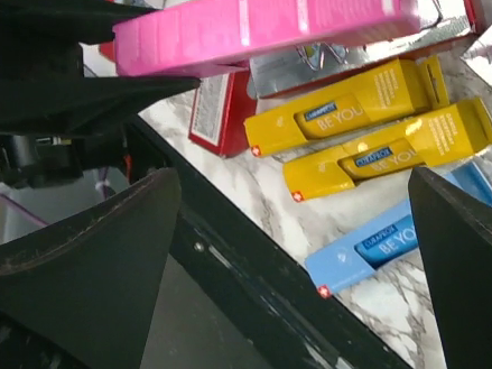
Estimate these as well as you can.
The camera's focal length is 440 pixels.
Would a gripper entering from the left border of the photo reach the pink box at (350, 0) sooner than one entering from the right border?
No.
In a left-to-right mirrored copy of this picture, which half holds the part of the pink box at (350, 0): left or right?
Left.
